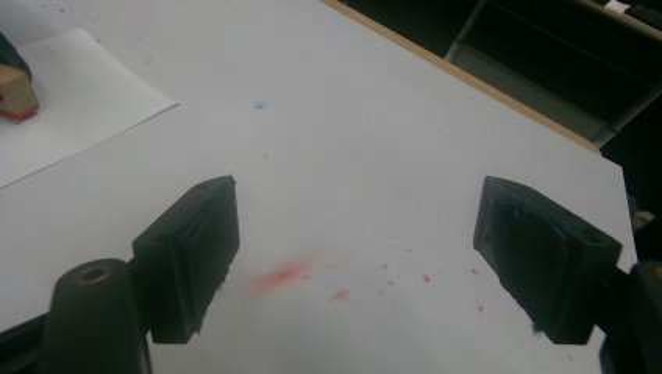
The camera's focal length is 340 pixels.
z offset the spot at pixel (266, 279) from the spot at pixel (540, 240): 10.1 cm.
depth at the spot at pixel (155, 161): 20.2 cm.
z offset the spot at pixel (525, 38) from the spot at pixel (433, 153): 114.7 cm.
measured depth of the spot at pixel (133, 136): 21.0 cm.
